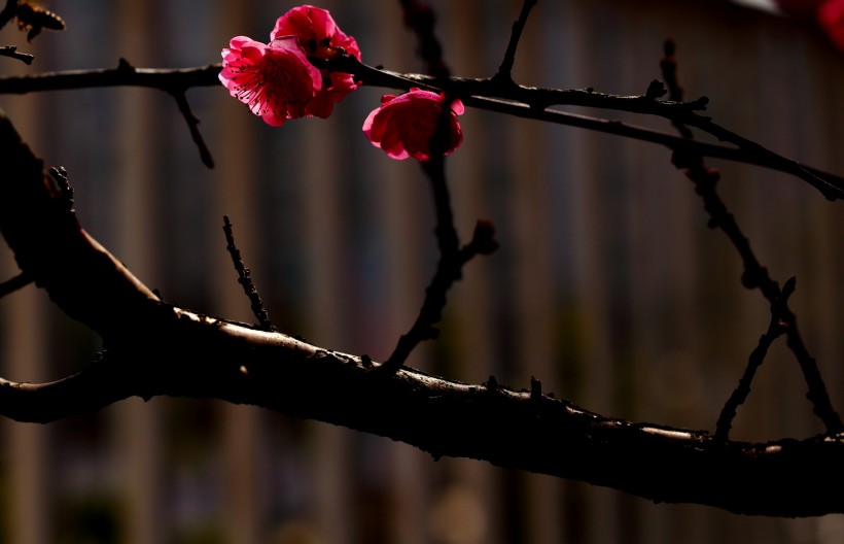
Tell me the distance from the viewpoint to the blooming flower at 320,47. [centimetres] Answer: From the viewpoint of this photo, the blooming flower at 320,47 is 31.0 centimetres away.
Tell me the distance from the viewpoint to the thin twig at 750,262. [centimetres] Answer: From the viewpoint of this photo, the thin twig at 750,262 is 35.6 centimetres away.
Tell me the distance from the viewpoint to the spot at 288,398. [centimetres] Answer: From the viewpoint of this photo, the spot at 288,398 is 28.4 centimetres away.
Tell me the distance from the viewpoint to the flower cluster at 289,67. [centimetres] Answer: From the viewpoint of this photo, the flower cluster at 289,67 is 31.5 centimetres away.
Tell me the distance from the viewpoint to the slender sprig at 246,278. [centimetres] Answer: From the viewpoint of this photo, the slender sprig at 246,278 is 31.0 centimetres away.
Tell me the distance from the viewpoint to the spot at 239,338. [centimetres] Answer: From the viewpoint of this photo, the spot at 239,338 is 28.3 centimetres away.
